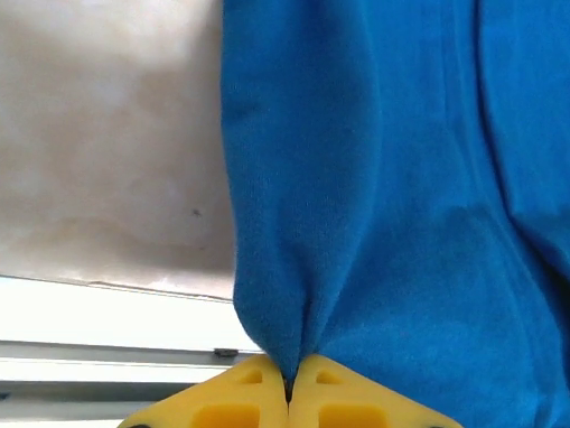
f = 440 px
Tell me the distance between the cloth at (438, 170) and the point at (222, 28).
4.4 in
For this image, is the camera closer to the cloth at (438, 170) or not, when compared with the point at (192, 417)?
no
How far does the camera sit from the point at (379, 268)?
6.7 in
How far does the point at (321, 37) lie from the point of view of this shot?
6.0 in
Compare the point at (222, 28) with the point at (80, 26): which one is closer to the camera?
the point at (80, 26)
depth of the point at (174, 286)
6.1 in
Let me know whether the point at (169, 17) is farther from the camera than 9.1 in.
no
